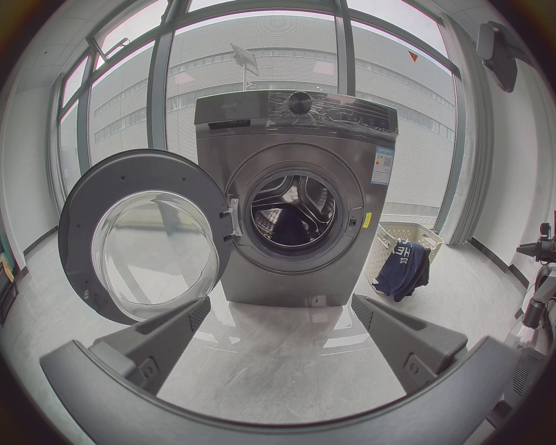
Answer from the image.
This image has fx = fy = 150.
Comparing the blue shirt seen at (402, 272) with the surface at (273, 149), the object at greater depth is the blue shirt seen at (402, 272).
The direct distance between the blue shirt seen at (402, 272) and the surface at (371, 268) works out to 9.9 inches.
The surface at (287, 317) lies at roughly 24.6 inches from the camera.
The distance from the camera to the surface at (371, 268) minus the distance to the surface at (284, 303) comes out to 5.4 inches.
Between the surface at (162, 167) and the surface at (349, 330), the more distant from the lens is the surface at (349, 330).
